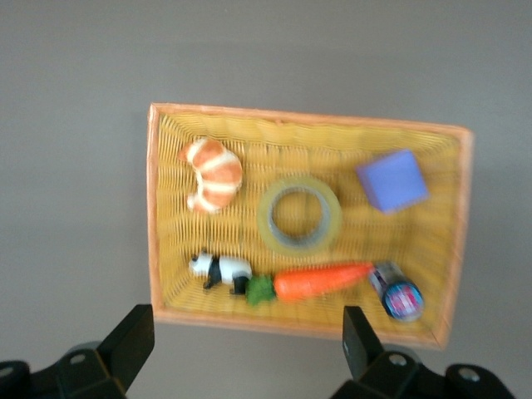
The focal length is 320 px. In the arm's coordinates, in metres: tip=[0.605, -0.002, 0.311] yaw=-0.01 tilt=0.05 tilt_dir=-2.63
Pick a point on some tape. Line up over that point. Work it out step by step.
Tape: pixel (263, 217)
Spot straight below the gripper: (269, 227)
Offset right in the image ≈ -0.007 m
Offset up in the image ≈ 0.013 m
Image right, in the arm's axes = (cos(yaw), sin(yaw)) = (cos(-0.01), sin(-0.01)) = (1.000, -0.010)
Image up, in the arm's axes = (-sin(yaw), cos(yaw)) = (0.010, 1.000)
Move = offset right × image right + offset up × image up = -0.007 × (1.000, -0.010) + 0.013 × (0.010, 1.000) = (-0.007, 0.013) m
Goal = tip + move = (0.605, -0.002) + (-0.007, 0.013) = (0.598, 0.011) m
Length of the move = √((-0.007)² + 0.013²) = 0.015 m
Lined up before moving (within 0.02 m)? 0.015 < 0.02, so yes
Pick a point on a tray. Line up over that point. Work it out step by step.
Tray: pixel (307, 119)
Spot straight below the gripper: (269, 227)
Offset right in the image ≈ 0.050 m
Offset up in the image ≈ 0.136 m
Image right, in the arm's axes = (cos(yaw), sin(yaw)) = (cos(-0.01), sin(-0.01)) = (1.000, -0.010)
Image up, in the arm's axes = (-sin(yaw), cos(yaw)) = (0.010, 1.000)
Move = offset right × image right + offset up × image up = 0.050 × (1.000, -0.010) + 0.136 × (0.010, 1.000) = (0.051, 0.136) m
Goal = tip + move = (0.605, -0.002) + (0.051, 0.136) = (0.656, 0.134) m
Length of the move = √(0.051² + 0.136²) = 0.145 m
Lined up before moving (within 0.02 m)? 0.145 ≥ 0.02, so no
